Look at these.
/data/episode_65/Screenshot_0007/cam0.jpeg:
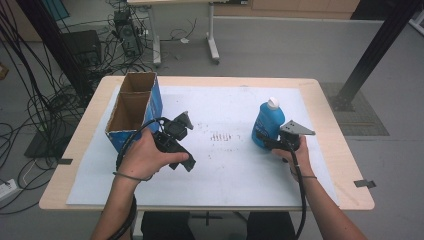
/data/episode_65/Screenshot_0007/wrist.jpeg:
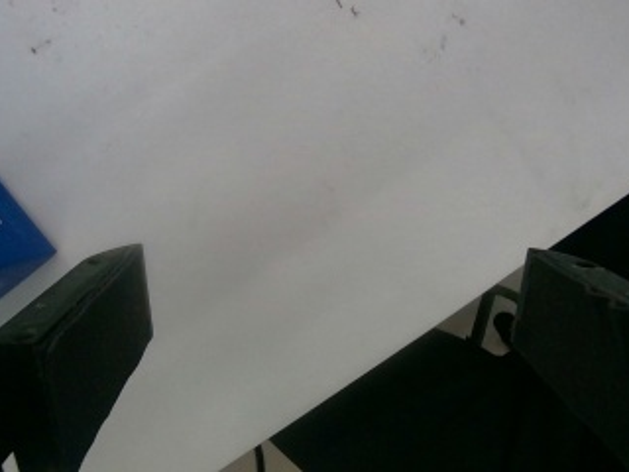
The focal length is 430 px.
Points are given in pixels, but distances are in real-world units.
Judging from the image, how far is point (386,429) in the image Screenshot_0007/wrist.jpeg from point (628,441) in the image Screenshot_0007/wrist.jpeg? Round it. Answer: around 30 centimeters
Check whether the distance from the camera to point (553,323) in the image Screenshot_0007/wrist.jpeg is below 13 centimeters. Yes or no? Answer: yes
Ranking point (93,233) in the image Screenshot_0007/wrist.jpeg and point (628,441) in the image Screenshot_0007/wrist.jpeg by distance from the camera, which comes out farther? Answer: point (93,233) in the image Screenshot_0007/wrist.jpeg
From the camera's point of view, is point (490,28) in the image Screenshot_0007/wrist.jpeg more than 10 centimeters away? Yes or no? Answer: yes
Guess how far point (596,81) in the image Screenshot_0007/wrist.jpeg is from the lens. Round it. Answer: around 22 centimeters
